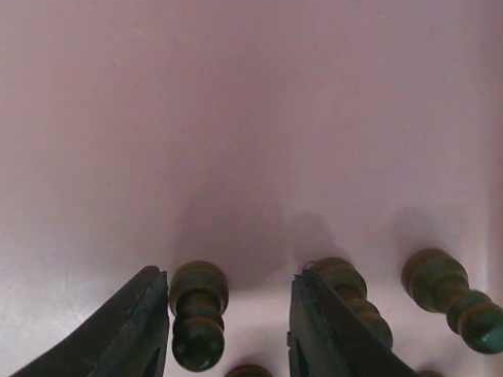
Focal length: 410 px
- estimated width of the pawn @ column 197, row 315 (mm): 11
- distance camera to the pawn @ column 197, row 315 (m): 0.088
